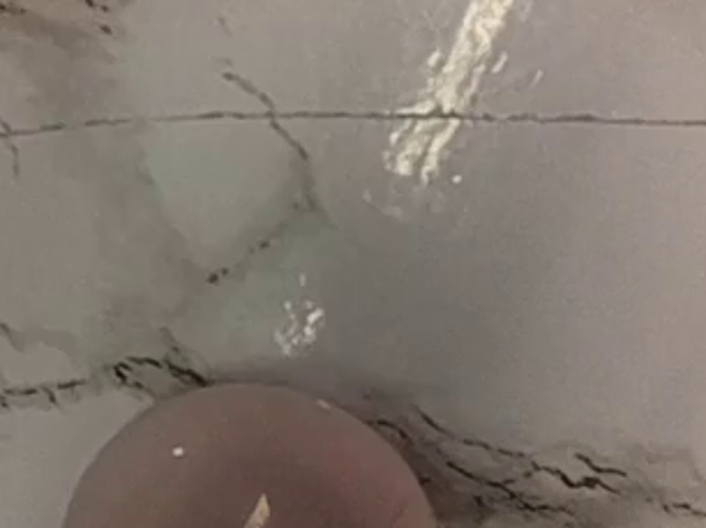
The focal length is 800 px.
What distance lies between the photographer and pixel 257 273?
0.10m

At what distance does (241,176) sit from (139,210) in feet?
0.05

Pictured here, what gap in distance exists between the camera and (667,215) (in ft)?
0.34

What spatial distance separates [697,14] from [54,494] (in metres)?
0.12

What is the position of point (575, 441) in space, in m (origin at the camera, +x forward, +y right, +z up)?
(0.104, 0.031, -0.024)

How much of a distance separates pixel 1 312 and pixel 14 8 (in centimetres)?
4.6

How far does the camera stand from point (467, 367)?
10.4 centimetres

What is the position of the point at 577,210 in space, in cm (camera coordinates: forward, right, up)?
(10.4, 3.0, 0.7)

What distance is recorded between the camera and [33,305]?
107 mm

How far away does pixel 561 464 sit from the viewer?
10.4 cm

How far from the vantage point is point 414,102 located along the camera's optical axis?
0.10 meters

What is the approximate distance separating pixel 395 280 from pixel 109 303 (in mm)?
39

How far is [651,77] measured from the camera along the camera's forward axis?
0.338ft

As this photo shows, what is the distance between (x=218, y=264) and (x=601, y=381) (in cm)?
5.4

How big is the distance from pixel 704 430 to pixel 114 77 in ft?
0.32

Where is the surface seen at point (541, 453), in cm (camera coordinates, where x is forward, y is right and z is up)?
(10.4, 2.6, -2.5)

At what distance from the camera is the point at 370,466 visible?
94 mm

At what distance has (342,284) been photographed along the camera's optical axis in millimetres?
105
